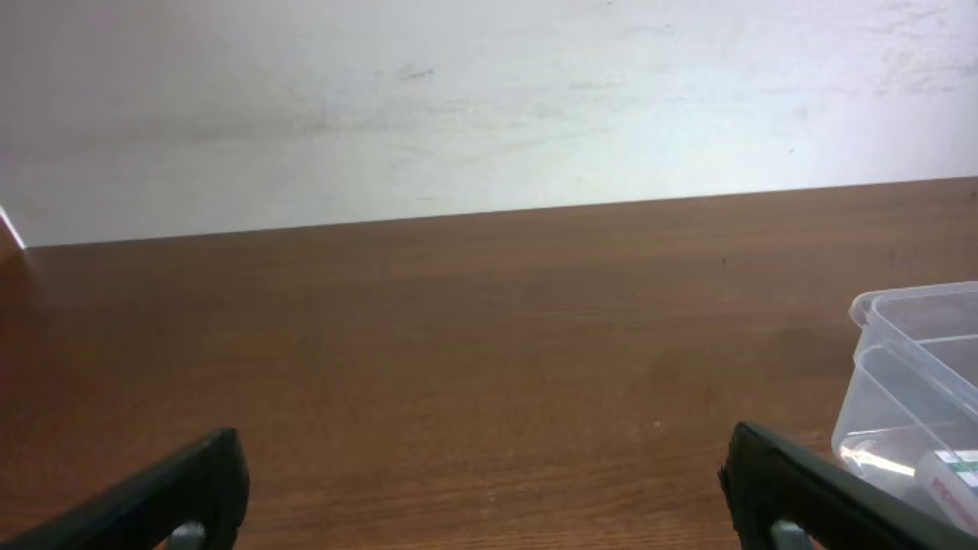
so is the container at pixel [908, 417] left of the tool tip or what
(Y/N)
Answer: N
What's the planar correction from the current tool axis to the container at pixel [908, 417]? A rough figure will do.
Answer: 21 cm right / 10 cm down
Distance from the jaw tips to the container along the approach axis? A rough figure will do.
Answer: about 12 cm
